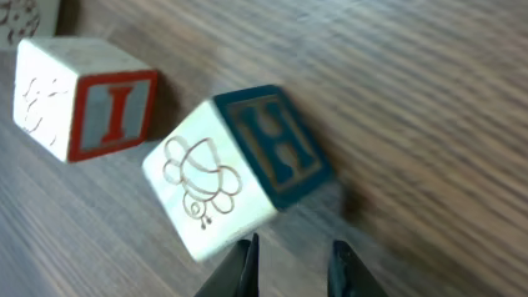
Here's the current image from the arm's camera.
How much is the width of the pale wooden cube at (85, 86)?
4.2cm
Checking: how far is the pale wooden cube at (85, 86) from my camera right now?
11.5cm
